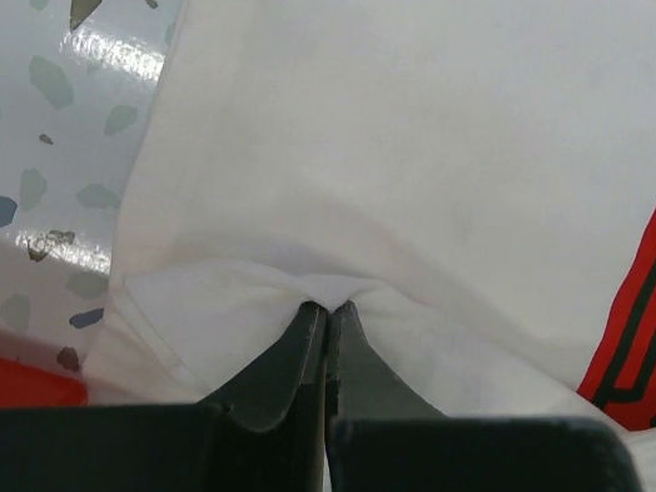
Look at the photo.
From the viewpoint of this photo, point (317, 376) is 92 millimetres away.
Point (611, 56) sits 201 millimetres from the camera.
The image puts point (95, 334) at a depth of 208 millimetres.
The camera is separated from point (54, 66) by 188 millimetres.
